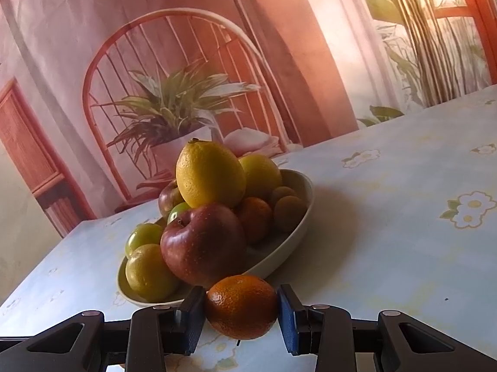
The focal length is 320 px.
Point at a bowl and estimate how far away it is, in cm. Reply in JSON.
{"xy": [267, 262], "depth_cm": 20.4}
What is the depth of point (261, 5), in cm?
45.0
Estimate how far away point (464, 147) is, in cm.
25.2
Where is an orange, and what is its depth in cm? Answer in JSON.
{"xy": [240, 303], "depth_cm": 12.1}
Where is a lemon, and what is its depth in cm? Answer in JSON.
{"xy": [209, 173], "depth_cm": 24.2}
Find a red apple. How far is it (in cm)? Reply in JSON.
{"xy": [204, 243], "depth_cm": 20.6}
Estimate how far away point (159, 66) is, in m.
0.536
